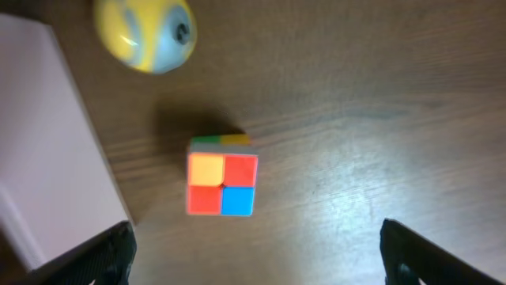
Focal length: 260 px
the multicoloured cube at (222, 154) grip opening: 5.0 centimetres
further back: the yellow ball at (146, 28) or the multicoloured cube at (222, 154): the multicoloured cube
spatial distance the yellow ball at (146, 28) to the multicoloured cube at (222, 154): 9.3 centimetres
